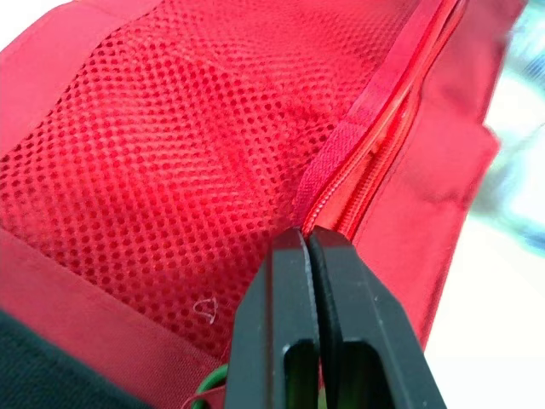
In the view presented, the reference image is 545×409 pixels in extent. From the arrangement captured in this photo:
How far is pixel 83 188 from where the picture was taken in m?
0.104

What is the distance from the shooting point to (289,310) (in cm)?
6.0

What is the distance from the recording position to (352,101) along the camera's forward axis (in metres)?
0.123

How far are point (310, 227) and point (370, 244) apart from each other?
23 mm

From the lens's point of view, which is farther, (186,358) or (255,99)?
(255,99)

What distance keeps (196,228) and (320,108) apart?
0.203ft

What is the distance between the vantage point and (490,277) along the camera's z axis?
115 millimetres

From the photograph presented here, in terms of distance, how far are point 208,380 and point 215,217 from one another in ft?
0.148

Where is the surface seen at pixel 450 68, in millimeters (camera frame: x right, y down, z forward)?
(80, -63, 150)

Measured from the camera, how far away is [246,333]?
0.059 metres

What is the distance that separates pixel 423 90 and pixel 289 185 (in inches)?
3.01

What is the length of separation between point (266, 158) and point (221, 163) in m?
0.016

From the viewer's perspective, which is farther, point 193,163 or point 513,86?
point 513,86

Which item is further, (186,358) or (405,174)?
(405,174)

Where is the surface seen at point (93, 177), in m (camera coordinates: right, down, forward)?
(-0.058, -0.009, 0.106)

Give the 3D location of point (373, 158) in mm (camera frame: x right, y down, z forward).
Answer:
(34, -17, 115)

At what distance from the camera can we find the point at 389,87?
128 millimetres

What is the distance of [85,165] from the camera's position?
10.7 cm

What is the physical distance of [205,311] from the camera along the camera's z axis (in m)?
0.095

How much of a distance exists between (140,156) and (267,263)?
0.065 metres

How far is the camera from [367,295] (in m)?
0.063
